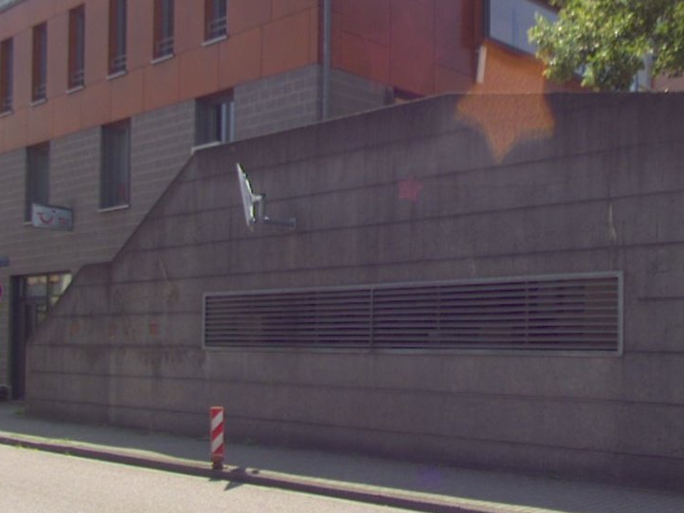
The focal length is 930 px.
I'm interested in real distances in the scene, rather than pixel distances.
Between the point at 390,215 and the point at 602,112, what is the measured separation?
3046mm

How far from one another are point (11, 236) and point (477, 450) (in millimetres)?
16498

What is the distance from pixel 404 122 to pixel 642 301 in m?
3.87

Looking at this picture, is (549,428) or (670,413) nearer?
(670,413)

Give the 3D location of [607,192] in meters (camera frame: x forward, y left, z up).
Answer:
(9.32, -2.69, 0.63)

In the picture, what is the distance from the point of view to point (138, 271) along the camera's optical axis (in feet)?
50.9

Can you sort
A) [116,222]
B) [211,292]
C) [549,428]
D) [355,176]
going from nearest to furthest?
[549,428] < [355,176] < [211,292] < [116,222]

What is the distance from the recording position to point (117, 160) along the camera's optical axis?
21.0 metres

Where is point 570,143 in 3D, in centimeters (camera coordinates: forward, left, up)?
(967, -239, 114)

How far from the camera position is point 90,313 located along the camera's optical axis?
54.3 feet

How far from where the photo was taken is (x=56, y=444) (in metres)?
13.8

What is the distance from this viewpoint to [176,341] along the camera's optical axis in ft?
47.9

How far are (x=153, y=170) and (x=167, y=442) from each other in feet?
23.2

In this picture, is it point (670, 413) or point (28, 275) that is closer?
point (670, 413)

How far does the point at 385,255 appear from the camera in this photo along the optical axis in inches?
454

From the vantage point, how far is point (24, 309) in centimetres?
2352

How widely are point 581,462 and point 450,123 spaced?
4081mm

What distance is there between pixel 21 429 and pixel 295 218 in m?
6.76

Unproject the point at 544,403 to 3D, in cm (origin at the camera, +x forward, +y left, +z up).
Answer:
(969, -215, -150)

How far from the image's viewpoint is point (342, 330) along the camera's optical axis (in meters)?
13.3

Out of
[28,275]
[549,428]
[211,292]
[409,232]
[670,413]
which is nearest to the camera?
[670,413]

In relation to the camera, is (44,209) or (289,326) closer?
(289,326)

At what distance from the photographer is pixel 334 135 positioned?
489 inches
